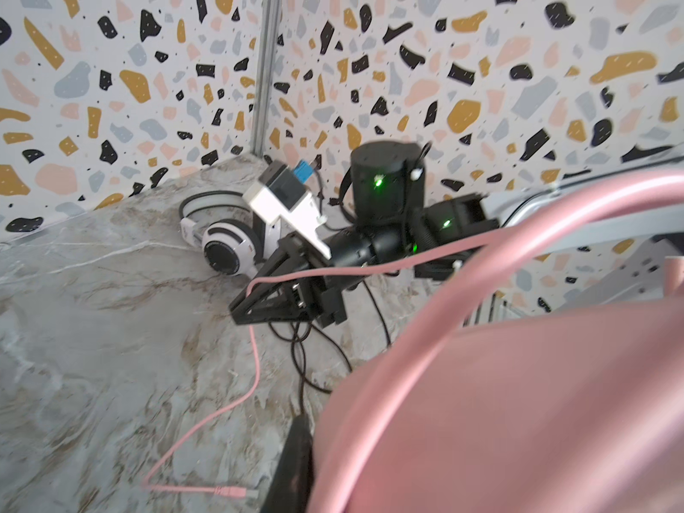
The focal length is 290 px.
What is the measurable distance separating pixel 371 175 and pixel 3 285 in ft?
1.774

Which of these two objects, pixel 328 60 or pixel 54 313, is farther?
pixel 328 60

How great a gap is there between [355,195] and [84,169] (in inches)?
21.17

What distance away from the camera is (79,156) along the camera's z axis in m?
0.487

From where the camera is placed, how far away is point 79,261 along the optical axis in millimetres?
447

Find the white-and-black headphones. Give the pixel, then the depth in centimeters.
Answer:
[225, 251], 47.2 centimeters

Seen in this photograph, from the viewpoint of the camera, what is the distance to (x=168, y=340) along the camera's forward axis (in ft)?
1.352

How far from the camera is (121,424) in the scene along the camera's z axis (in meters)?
0.328

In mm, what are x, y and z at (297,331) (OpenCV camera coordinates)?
(-79, 124, 496)

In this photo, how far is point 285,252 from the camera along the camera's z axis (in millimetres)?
296

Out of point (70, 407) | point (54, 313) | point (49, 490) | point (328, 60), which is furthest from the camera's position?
point (328, 60)

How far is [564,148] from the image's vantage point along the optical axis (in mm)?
593

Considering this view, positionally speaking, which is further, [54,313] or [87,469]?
[54,313]

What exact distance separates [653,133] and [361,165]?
58.4cm

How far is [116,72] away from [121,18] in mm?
74

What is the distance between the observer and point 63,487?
276mm

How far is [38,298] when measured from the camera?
0.389 m

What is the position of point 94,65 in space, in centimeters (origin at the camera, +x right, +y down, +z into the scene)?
(-39.6, -28.4, 44.8)
